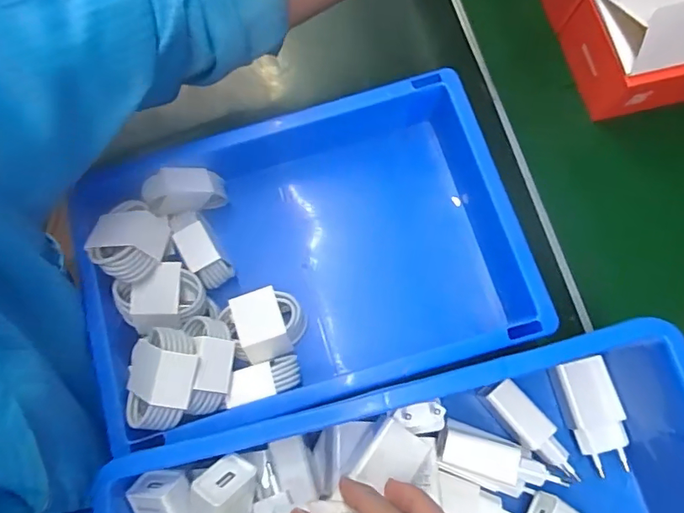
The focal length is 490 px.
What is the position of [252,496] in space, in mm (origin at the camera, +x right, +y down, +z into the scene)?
(-55, 148, 299)

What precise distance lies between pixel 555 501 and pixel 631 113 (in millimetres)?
334

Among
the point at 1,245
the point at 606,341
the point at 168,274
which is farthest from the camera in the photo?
the point at 168,274

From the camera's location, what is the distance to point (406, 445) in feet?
1.01

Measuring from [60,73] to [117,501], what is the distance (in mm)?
255

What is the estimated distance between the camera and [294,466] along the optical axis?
12.25 inches

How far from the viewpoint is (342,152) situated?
0.41 meters

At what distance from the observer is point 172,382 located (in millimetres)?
318

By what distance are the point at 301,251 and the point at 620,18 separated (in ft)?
1.02

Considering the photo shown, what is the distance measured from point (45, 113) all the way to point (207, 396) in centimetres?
19.9

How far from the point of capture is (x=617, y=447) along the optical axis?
1.165 feet

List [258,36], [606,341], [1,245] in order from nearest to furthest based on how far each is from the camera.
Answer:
1. [1,245]
2. [606,341]
3. [258,36]

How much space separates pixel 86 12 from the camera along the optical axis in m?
0.26

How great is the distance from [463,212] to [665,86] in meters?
0.20

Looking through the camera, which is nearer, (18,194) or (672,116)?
(18,194)

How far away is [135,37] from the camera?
279mm

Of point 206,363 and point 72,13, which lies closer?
point 72,13

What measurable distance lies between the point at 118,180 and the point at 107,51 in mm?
109

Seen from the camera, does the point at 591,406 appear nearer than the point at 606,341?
No

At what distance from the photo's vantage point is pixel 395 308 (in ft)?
1.29

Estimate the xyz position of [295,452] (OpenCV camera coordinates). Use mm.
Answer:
(-30, 126, 316)

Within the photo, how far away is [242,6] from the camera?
0.32 meters

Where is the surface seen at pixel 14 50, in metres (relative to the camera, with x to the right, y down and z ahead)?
(-0.165, -0.103, 0.241)
